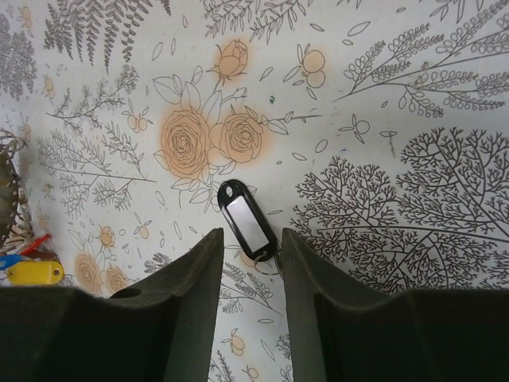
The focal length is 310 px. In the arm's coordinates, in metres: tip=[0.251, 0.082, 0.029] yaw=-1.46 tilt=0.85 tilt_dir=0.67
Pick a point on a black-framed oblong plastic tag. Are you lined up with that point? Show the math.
Black-framed oblong plastic tag: pixel (248, 223)
Spot straight below the gripper: (269, 225)
Offset right in the picture ≈ -0.013 m
Offset up in the picture ≈ -0.001 m
Picture right, in the arm's axes = (cos(yaw), sin(yaw)) = (cos(-1.46), sin(-1.46)) = (0.111, -0.994)
Picture up, in the arm's axes = (-sin(yaw), cos(yaw)) = (0.994, 0.111)
Move = offset right × picture right + offset up × picture up = -0.013 × (0.111, -0.994) + (-0.001) × (0.994, 0.111) = (-0.002, 0.013) m
New position = tip + move = (0.251, 0.082) + (-0.002, 0.013) = (0.249, 0.095) m
Distance to move = √((-0.002)² + 0.013²) = 0.013 m
Lined up (within 0.02 m)? 0.013 < 0.02, so yes
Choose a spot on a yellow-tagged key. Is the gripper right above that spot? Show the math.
Yellow-tagged key: pixel (25, 272)
Spot straight below the gripper: (269, 225)
Offset right in the picture ≈ -0.247 m
Offset up in the picture ≈ -0.078 m
Picture right, in the arm's axes = (cos(yaw), sin(yaw)) = (cos(-1.46), sin(-1.46)) = (0.111, -0.994)
Picture up, in the arm's axes = (-sin(yaw), cos(yaw)) = (0.994, 0.111)
Move = offset right × picture right + offset up × picture up = -0.247 × (0.111, -0.994) + (-0.078) × (0.994, 0.111) = (-0.105, 0.237) m
New position = tip + move = (0.251, 0.082) + (-0.105, 0.237) = (0.146, 0.319) m
Distance to move = √((-0.105)² + 0.237²) = 0.259 m
Lined up (within 0.02 m)? 0.259 ≥ 0.02, so no
